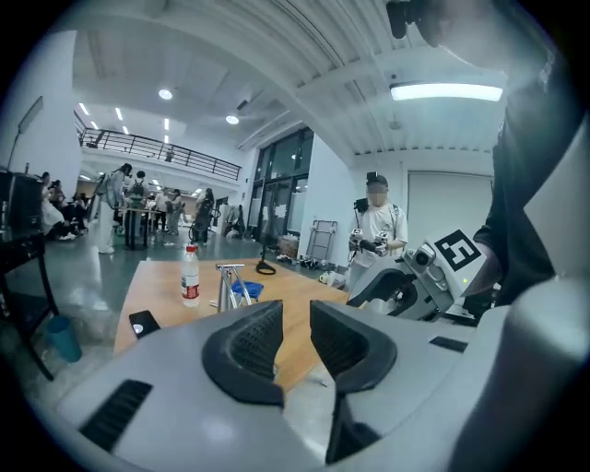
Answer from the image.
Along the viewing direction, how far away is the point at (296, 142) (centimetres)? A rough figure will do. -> About 431 centimetres.
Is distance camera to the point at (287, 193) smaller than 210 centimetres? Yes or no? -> no
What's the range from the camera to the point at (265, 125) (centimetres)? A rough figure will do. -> Roughly 417 centimetres.
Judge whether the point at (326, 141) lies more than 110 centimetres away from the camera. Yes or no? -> yes
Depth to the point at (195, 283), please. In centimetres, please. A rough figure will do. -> I'd say 42 centimetres.
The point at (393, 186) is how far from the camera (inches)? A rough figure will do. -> I'd estimate 89 inches.
